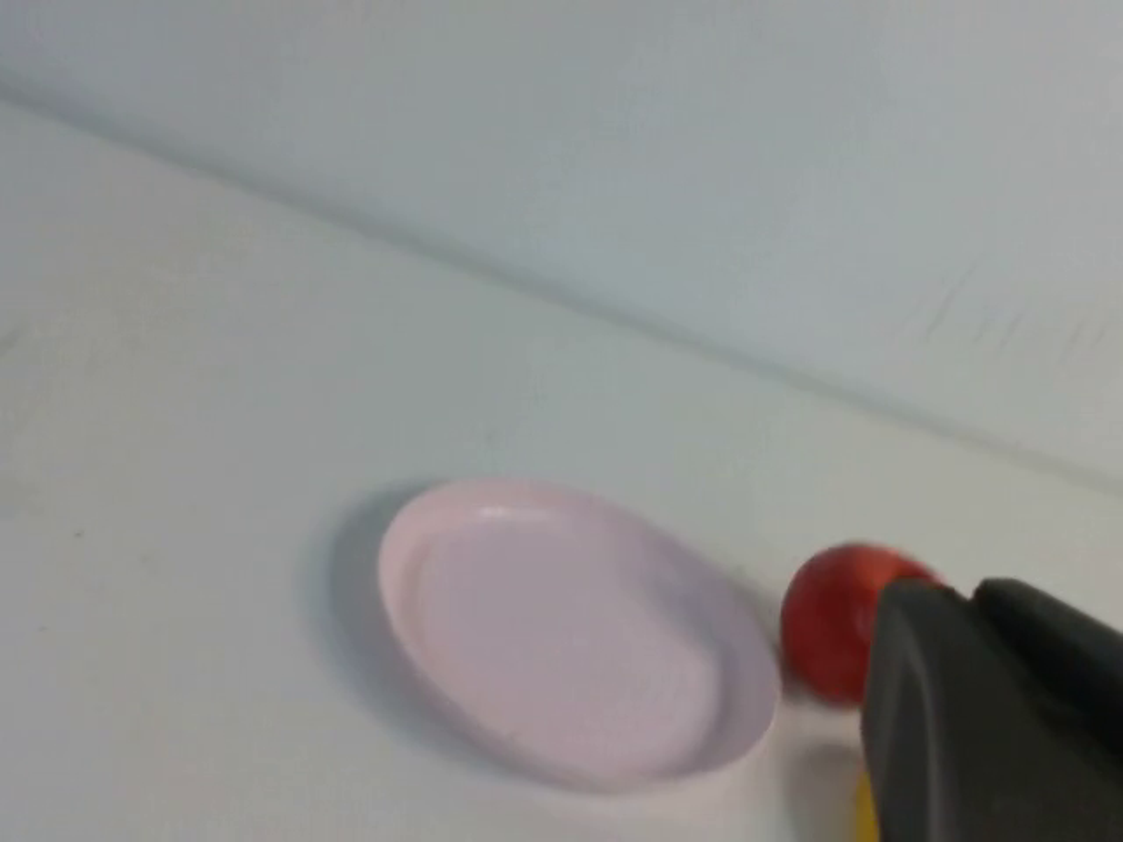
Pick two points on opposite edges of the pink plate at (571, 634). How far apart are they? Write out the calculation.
True size ~ 18.5 cm
Edges: (386, 530), (753, 746)
Size in the image = sqrt((753 - 386)**2 + (746 - 530)**2) = 426 px
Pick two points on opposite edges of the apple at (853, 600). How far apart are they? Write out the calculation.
True size ~ 8.2 cm
Edges: (796, 685), (890, 547)
Size in the image = sqrt((890 - 796)**2 + (685 - 547)**2) = 167 px
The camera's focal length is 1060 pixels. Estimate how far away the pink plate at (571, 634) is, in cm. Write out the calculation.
Depth = focal length * true size / size in the image = 1060 * 18.5 / 426 = 46.0 cm
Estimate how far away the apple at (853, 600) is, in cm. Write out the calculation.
Depth = focal length * true size / size in the image = 1060 * 8.2 / 167 = 52.0 cm
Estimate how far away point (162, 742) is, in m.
0.364
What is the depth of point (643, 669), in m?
0.485
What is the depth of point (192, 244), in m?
0.664
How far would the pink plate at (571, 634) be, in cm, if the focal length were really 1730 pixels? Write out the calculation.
Depth = focal length * true size / size in the image = 1730 * 18.5 / 426 = 75.1 cm
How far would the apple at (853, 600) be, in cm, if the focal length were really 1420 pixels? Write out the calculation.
Depth = focal length * true size / size in the image = 1420 * 8.2 / 167 = 69.7 cm
